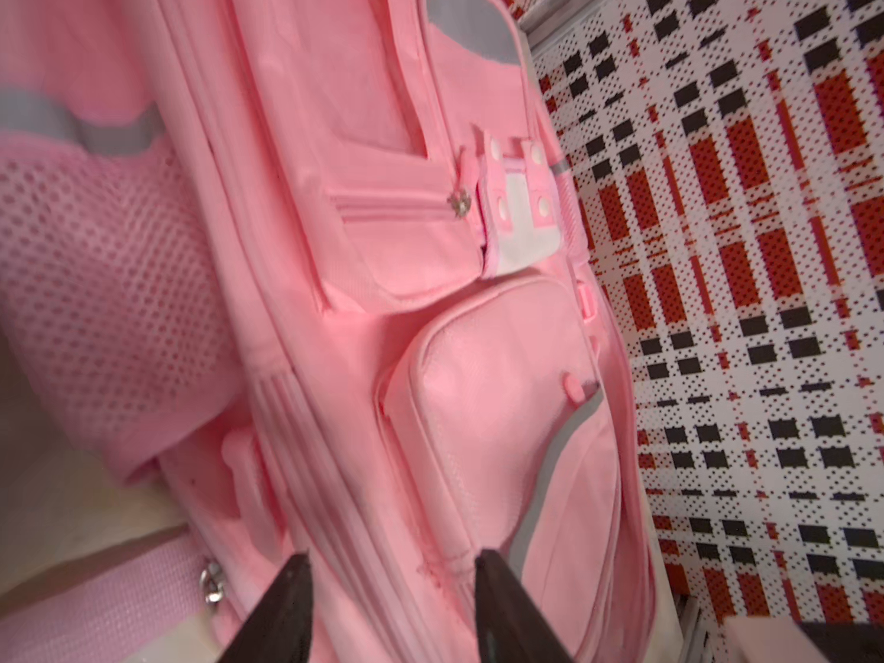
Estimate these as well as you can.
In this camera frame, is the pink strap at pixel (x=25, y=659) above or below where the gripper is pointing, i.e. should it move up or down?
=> down
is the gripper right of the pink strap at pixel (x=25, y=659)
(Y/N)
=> Y
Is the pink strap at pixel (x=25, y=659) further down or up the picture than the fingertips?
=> down
